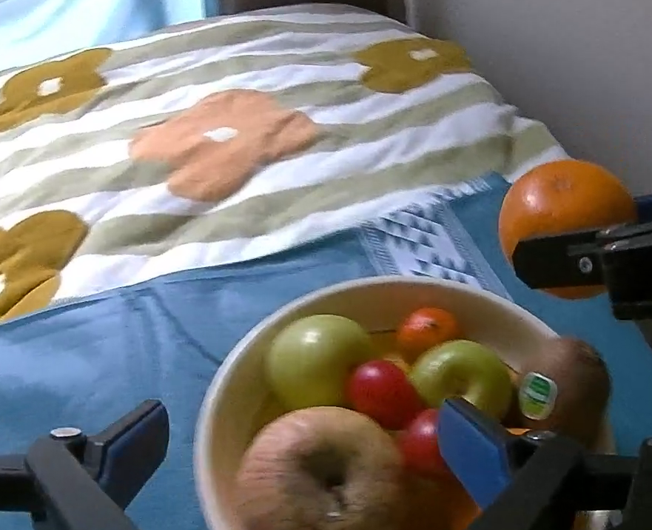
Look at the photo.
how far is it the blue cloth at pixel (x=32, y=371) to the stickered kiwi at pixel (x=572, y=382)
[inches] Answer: Around 12.3 in.
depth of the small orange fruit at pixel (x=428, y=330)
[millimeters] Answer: It's 290 mm away.
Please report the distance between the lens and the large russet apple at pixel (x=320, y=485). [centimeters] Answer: The depth is 19.8 cm.
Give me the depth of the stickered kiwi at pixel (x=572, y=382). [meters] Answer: About 0.231 m from the camera.
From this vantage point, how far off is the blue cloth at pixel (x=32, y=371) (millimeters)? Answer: The depth is 314 mm.
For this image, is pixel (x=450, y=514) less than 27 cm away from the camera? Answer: yes
